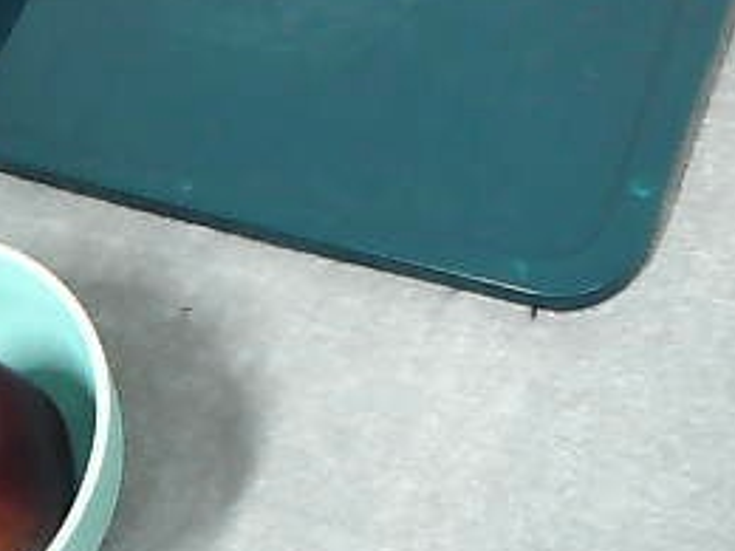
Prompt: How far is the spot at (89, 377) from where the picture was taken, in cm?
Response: 35.0 cm

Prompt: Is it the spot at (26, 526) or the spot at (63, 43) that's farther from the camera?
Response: The spot at (63, 43)

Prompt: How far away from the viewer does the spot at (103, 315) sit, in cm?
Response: 38.9 cm

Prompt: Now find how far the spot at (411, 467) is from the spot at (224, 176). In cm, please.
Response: 11.3 cm

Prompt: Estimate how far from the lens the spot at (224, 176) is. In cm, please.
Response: 39.8 cm

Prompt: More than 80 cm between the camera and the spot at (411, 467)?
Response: No

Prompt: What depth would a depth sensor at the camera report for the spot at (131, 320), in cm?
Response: 38.6 cm

